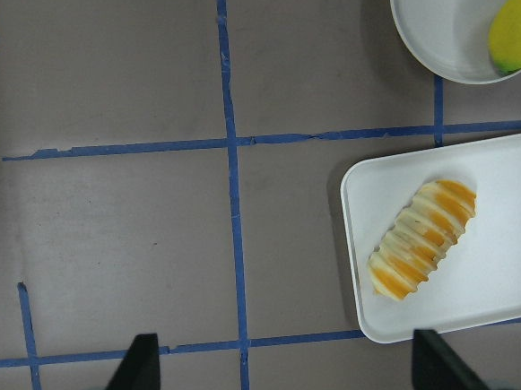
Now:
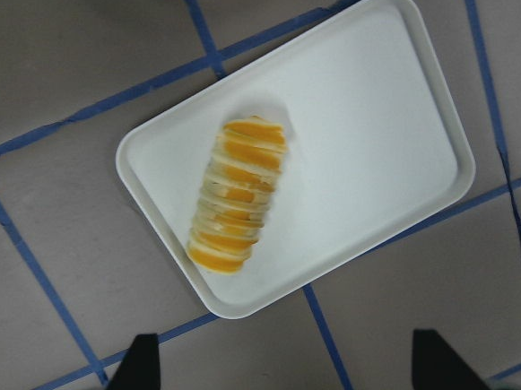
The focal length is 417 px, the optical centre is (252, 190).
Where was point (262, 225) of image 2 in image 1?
[436, 268]
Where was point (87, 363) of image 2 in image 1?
[237, 338]
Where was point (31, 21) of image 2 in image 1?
[324, 59]
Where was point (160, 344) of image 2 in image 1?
[300, 344]
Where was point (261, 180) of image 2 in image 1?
[453, 232]
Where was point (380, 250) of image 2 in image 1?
[506, 325]
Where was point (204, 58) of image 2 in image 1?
[432, 127]
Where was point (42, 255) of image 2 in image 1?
[247, 232]
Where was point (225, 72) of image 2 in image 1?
[442, 142]
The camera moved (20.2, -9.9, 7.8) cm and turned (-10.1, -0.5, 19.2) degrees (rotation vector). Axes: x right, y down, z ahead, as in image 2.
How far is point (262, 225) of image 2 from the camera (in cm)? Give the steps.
In image 1: (436, 268)
Lens distortion: small
With the camera's turn undone = (436, 268) rotated by (10.1, 0.5, -19.2) degrees = (443, 130)
Parallax in x = 443 - 262 = 181 px
Pixels from centre = 443 - 252 = 191 px
Depth = (focal length * move right - pixels from centre * move ahead) / parallax = (417 * 20.2 - 191 * 7.8) / 181 = (8423.4 - 1489.8) / 181 = 6933.6 / 181 = 38.3 cm
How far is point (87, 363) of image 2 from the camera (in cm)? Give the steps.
In image 1: (237, 338)
Lens distortion: small
With the camera's turn undone = (237, 338) rotated by (10.1, 0.5, -19.2) degrees = (277, 257)
Parallax in x = 277 - 87 = 190 px
Pixels from centre = 277 - 252 = 25 px
Depth = (focal length * move right - pixels from centre * move ahead) / parallax = (417 * 20.2 - 25 * 7.8) / 190 = (8423.4 - 195) / 190 = 8228.4 / 190 = 43.3 cm
